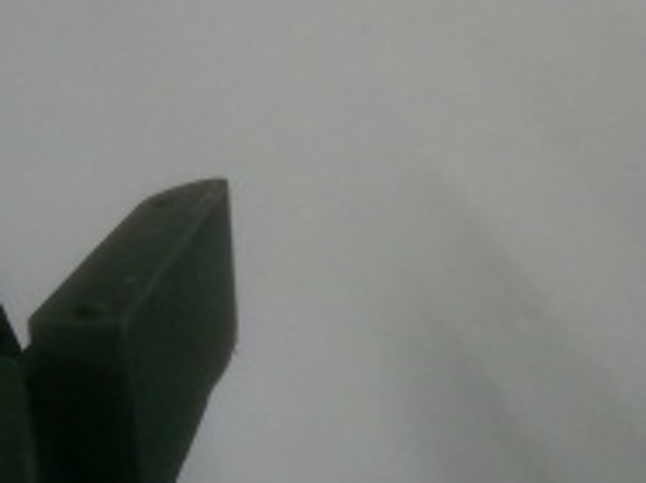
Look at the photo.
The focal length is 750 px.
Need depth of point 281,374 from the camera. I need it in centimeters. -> 18.0 centimeters.
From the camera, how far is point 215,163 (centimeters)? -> 20.5 centimeters.
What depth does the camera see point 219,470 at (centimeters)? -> 17.4 centimeters.
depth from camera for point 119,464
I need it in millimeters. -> 74 millimeters.
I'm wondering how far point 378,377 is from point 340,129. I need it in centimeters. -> 6.7 centimeters.
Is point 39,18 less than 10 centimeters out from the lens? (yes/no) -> No.
